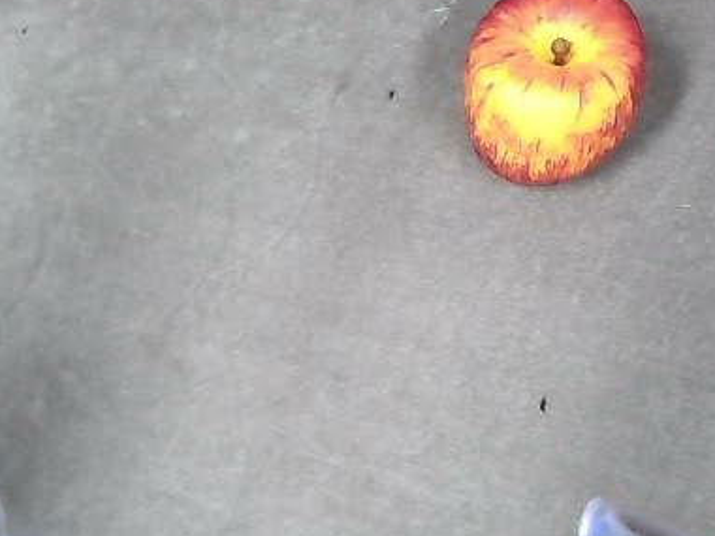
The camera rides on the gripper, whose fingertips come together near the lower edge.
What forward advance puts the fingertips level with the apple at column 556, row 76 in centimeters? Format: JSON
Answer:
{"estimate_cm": 21.0}
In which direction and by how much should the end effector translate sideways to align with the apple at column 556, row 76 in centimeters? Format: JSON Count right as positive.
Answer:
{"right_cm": 9.4}
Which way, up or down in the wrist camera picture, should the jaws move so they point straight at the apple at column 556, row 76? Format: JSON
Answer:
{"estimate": "up"}
